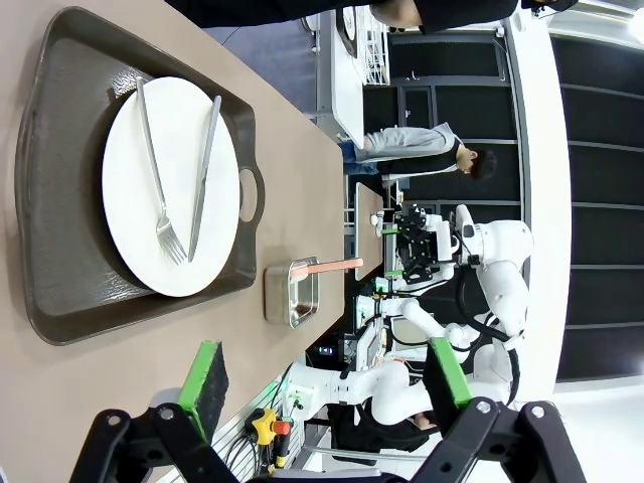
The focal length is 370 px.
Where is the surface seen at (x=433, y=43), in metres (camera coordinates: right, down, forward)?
(1.602, -2.888, 4.477)

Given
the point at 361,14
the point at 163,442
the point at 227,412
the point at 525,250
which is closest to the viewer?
the point at 163,442

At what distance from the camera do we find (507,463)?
0.102m

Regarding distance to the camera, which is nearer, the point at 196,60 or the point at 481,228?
the point at 196,60

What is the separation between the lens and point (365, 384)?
110.4 cm

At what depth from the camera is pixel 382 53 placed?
5.705 ft

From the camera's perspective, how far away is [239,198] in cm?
58.4

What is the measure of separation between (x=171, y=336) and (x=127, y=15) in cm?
38.5

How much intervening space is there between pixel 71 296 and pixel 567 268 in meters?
4.782

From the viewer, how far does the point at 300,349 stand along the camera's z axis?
85.7cm

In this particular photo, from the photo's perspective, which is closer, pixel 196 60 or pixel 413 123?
pixel 196 60

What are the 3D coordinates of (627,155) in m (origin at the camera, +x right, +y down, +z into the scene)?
(4.000, -1.194, 3.447)

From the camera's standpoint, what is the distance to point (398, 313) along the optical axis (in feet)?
7.131

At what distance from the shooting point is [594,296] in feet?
12.285

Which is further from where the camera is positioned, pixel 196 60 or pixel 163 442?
pixel 196 60

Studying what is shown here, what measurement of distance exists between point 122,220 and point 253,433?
0.750 meters

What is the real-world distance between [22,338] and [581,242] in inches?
197.70

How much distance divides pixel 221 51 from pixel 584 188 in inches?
187.79

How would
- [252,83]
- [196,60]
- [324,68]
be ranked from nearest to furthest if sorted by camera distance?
[196,60] < [252,83] < [324,68]

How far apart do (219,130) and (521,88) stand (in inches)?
183.84

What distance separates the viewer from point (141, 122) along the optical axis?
333 millimetres

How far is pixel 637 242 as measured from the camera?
11.393ft

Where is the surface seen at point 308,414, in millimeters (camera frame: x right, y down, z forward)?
(-40, 557, 1136)
